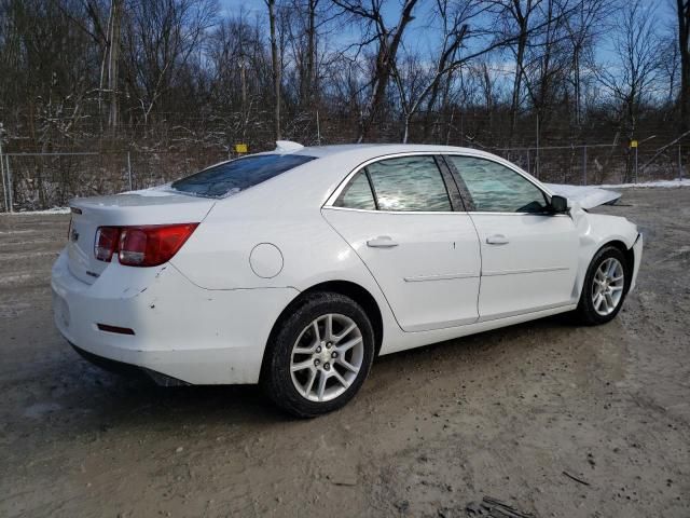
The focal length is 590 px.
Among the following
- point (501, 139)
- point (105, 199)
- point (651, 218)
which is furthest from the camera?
point (501, 139)

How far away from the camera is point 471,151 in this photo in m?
4.27

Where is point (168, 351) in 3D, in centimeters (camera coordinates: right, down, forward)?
(-86, 45, 287)

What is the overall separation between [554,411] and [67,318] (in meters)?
2.74

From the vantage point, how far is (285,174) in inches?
135

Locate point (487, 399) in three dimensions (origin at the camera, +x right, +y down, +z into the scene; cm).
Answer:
(86, 85, 356)

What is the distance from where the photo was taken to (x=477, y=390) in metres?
3.71

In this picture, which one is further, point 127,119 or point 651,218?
point 127,119

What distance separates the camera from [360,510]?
251 centimetres

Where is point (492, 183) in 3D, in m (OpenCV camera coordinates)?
(1.05, -0.53, 4.21)

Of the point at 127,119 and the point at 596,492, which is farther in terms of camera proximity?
the point at 127,119

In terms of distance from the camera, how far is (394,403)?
3537 mm

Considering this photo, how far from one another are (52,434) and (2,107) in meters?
16.6

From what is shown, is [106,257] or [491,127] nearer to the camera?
[106,257]

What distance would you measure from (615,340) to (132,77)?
32.7m

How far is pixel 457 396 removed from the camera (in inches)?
142

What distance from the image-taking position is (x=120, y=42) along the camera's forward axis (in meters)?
29.7

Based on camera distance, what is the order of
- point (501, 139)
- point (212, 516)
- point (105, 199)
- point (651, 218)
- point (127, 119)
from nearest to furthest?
1. point (212, 516)
2. point (105, 199)
3. point (651, 218)
4. point (127, 119)
5. point (501, 139)

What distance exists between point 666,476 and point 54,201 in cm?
1707

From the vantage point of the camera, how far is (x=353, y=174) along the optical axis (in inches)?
141

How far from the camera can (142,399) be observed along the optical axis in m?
3.62

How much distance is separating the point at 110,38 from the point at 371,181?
1085 inches

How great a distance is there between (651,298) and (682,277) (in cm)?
110
